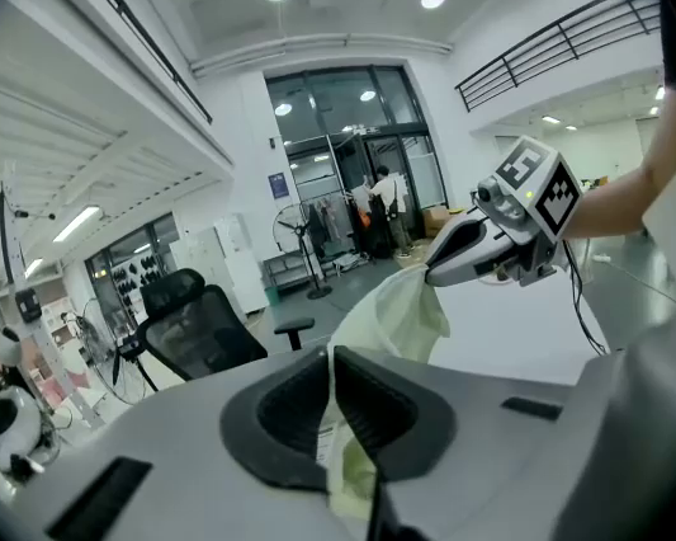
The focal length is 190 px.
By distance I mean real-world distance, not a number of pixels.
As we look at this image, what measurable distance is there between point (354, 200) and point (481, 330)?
3.478m

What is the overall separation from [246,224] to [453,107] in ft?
17.694

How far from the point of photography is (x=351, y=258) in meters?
3.653

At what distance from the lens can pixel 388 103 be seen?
3.399 metres

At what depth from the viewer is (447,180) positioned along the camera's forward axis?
3.800m

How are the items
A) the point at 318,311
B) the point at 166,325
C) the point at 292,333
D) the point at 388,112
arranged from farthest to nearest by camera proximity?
the point at 388,112 → the point at 318,311 → the point at 292,333 → the point at 166,325

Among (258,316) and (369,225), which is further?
(369,225)

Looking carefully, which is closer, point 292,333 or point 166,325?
point 166,325

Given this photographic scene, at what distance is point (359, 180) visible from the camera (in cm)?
361.0

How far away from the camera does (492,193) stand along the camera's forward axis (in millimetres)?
172

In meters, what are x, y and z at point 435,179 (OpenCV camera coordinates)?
(2.313, -2.085, 3.959)

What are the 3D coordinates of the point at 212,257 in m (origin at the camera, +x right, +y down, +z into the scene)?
(-2.016, -0.192, 2.720)

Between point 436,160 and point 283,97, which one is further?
point 436,160

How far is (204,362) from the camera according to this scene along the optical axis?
2.339ft

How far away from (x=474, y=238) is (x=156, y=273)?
496.3cm

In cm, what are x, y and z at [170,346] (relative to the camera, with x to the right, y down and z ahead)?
(-69.9, 33.5, 62.2)

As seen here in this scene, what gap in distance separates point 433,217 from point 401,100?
291.1 centimetres

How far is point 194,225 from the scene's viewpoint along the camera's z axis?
2866 millimetres

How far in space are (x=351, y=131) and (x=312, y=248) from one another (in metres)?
2.546

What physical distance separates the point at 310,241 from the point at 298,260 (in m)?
0.389

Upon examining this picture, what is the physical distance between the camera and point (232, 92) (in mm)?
2461

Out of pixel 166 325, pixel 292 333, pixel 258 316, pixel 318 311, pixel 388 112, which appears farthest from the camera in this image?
pixel 388 112

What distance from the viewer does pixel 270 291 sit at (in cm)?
296.7
